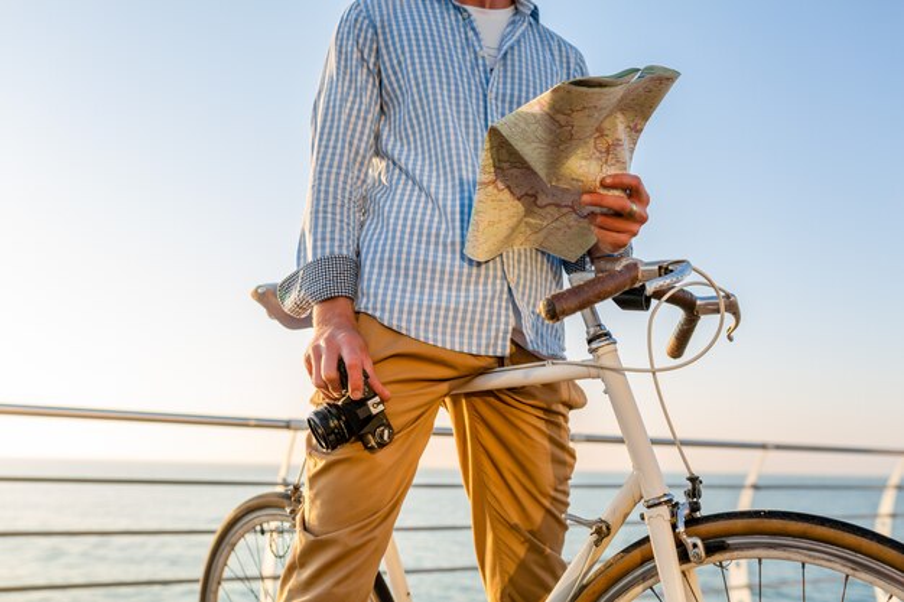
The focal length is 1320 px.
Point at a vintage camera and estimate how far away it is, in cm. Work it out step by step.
Pixel: (351, 419)
Edge pixels: (308, 419), (389, 420)
Size in the image = sqrt((389 - 308)**2 + (420 - 419)**2) = 81 px
Physical size ~ 13.6 cm
Distance from the camera = focal length * physical size / size in the image = 1320 * 13.6 / 81 = 221.6 cm
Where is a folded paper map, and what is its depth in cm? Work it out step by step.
Pixel: (559, 162)
Edge pixels: (471, 257), (647, 67)
Size in the image = sqrt((647 - 471)**2 + (257 - 67)**2) = 259 px
Physical size ~ 43.0 cm
Distance from the camera = focal length * physical size / size in the image = 1320 * 43.0 / 259 = 219.2 cm
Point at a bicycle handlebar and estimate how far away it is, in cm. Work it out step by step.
Pixel: (650, 289)
Edge pixels: (545, 299), (740, 308)
Size in the image = sqrt((740 - 545)**2 + (308 - 299)**2) = 195 px
Physical size ~ 30.5 cm
Distance from the camera = focal length * physical size / size in the image = 1320 * 30.5 / 195 = 206.5 cm
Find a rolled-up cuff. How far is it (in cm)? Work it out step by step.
Pixel: (318, 283)
Edge pixels: (279, 301), (357, 267)
Size in the image = sqrt((357 - 279)**2 + (301 - 267)**2) = 85 px
Physical size ~ 14.7 cm
Distance from the camera = focal length * physical size / size in the image = 1320 * 14.7 / 85 = 228.3 cm
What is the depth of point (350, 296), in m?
2.288
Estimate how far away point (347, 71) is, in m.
2.418
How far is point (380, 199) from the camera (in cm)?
237.2
